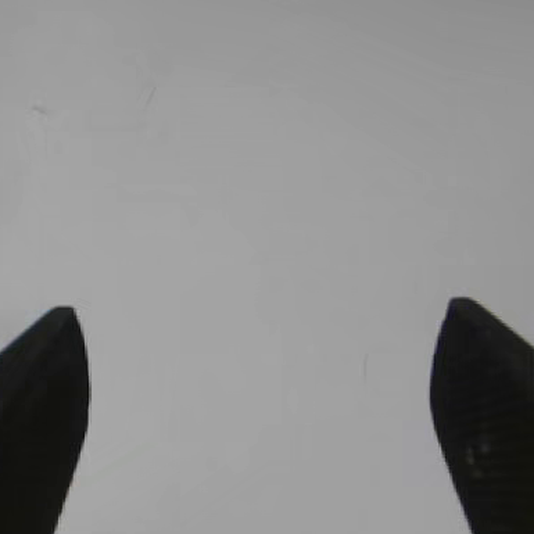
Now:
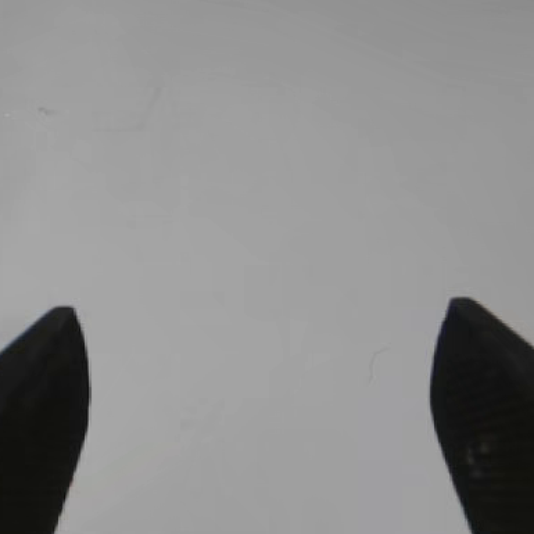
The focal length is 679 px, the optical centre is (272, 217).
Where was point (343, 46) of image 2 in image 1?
[339, 46]
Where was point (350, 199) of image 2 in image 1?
[347, 199]
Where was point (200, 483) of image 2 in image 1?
[199, 484]
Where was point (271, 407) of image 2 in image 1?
[269, 407]
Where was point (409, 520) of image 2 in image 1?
[408, 520]
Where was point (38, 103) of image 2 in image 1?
[33, 102]
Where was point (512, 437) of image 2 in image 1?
on the gripper
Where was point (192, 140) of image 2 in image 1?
[189, 140]
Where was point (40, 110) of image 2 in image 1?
[36, 109]
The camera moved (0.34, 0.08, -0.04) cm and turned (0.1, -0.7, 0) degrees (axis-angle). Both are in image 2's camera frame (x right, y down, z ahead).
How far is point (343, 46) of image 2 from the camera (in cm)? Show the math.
Match in image 1: (339, 46)
Lens distortion: small
With the camera's turn undone = (339, 46) rotated by (-0.1, 0.7, 0) degrees = (347, 47)
Shift in x = 347 - 343 = 4 px, too small to triangulate
Depth ≈ 50.3 cm
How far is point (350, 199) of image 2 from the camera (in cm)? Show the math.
Match in image 1: (347, 199)
Lens distortion: small
With the camera's turn undone = (347, 199) rotated by (-0.1, 0.7, 0) degrees = (355, 200)
Shift in x = 355 - 350 = 5 px, too small to triangulate
Depth ≈ 41.3 cm
